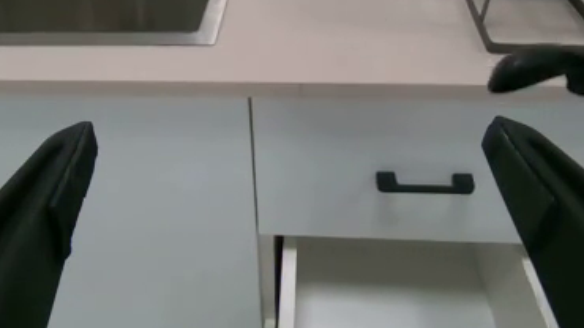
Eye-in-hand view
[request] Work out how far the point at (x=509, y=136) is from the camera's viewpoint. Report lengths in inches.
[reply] approximately 5.0 in
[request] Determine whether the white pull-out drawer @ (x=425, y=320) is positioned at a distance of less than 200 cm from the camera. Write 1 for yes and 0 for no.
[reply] 1
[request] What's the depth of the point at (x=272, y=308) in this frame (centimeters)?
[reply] approximately 75.9 cm
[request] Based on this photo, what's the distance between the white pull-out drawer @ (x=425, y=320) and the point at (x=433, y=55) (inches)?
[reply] approximately 16.4 in
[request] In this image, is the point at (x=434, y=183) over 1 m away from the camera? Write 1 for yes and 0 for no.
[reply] 0
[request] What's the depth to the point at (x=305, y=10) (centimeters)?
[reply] approximately 61.1 cm
